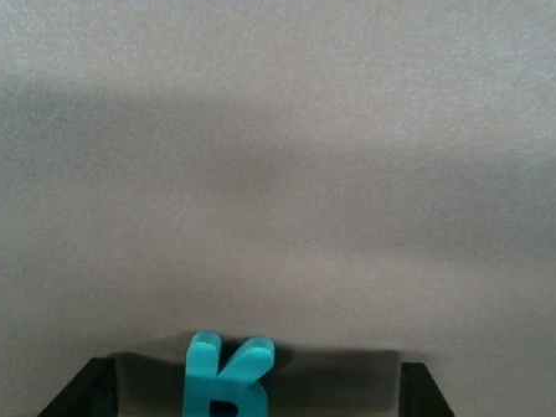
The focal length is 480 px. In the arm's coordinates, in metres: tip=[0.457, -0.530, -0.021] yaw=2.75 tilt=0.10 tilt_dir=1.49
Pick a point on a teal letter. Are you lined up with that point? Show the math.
Teal letter: at (226, 402)
Where the gripper would land: (259, 385)
Error right in the image ≈ -0.009 m
Error up in the image ≈ 0.004 m
Image right, in the arm's axes = (cos(yaw), sin(yaw)) = (cos(2.75), sin(2.75)) = (-0.924, 0.382)
Image up, in the arm's axes = (-sin(yaw), cos(yaw)) = (-0.382, -0.924)
Move = error right · image right + error up · image up = -0.009 · (-0.924, 0.382) + 0.004 · (-0.382, -0.924) = (0.007, -0.007) m
Target = tip + move = (0.457, -0.530) + (0.007, -0.007) = (0.464, -0.537) m
Length of the move = √(0.007² + (-0.007)²) = 0.010 m
Lined up (within 0.02 m)? 0.010 < 0.02, so yes
